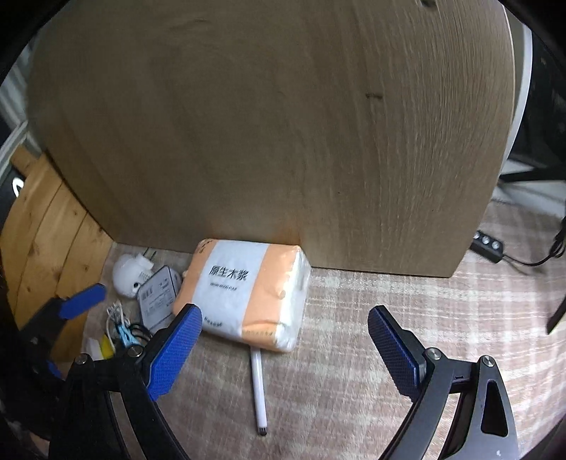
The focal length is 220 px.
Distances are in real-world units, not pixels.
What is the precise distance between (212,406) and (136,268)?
205 millimetres

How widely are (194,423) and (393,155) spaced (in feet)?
1.026

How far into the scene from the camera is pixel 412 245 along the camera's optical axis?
160 mm

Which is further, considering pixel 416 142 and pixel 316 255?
pixel 316 255

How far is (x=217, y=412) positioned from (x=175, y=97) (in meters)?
0.287

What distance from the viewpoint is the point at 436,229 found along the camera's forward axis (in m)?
0.141

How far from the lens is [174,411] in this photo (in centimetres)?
18.2

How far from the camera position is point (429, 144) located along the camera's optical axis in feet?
0.322

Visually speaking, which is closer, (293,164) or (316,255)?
(293,164)

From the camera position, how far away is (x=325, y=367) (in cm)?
17.1

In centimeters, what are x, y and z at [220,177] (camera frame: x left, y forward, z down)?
(5.1, 16.5, -5.5)

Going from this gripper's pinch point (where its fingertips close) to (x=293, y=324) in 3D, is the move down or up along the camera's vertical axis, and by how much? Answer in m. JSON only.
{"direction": "down", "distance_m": 0.029}

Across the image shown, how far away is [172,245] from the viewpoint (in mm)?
287

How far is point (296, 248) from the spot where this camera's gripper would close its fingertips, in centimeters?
7.0

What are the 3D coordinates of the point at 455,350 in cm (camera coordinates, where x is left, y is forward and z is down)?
(-15.8, 13.6, 9.6)

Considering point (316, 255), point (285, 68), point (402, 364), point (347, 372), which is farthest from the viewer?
point (316, 255)

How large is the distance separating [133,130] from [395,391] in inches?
12.96

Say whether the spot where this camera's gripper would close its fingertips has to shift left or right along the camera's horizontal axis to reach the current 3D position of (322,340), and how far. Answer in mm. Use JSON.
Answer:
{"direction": "right", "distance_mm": 35}

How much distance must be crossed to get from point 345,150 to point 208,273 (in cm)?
15.4

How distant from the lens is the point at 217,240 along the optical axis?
8.62 inches

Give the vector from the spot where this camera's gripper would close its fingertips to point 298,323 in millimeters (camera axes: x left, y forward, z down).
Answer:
(-12, 54, 32)

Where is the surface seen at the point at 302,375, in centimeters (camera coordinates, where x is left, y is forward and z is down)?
(-1.7, 17.4, 11.9)

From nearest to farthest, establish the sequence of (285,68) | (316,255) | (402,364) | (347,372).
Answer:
(402,364)
(285,68)
(347,372)
(316,255)

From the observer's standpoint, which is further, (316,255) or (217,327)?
(316,255)

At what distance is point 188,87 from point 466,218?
0.221m

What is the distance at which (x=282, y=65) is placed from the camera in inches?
3.50

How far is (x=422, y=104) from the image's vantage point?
8.2cm
